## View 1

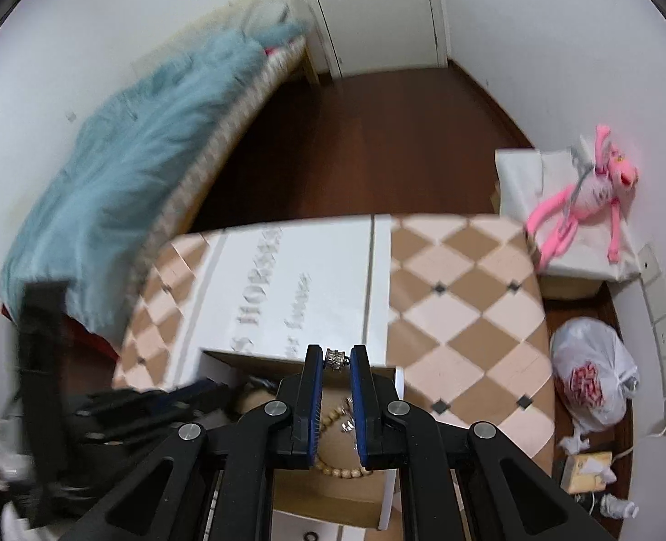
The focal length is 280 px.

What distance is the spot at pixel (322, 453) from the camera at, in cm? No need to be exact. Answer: 21
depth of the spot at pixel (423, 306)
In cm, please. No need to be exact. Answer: 27
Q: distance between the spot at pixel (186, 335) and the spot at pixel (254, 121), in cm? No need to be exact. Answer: 179
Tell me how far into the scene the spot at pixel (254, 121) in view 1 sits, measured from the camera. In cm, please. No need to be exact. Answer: 169
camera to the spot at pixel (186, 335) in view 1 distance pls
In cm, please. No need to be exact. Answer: 32
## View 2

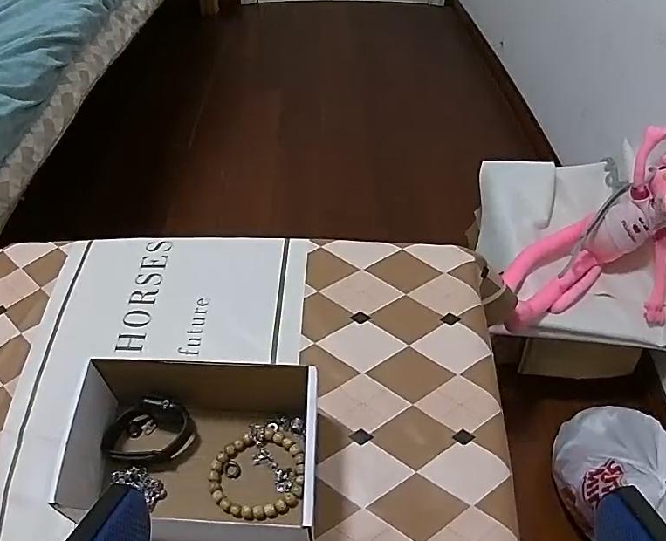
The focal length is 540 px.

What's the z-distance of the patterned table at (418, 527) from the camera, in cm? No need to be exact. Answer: 36
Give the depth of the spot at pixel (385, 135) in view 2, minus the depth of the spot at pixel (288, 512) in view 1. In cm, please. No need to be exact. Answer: 136
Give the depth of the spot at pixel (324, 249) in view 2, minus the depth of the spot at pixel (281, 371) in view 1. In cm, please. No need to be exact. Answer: 32
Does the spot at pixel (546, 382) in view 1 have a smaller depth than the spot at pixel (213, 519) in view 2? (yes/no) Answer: yes
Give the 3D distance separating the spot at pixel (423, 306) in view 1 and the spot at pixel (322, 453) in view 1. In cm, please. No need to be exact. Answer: 17
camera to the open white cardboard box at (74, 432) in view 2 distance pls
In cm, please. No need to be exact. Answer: 34
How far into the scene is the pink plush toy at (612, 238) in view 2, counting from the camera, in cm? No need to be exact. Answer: 83
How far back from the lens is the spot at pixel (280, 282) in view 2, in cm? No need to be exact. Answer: 52
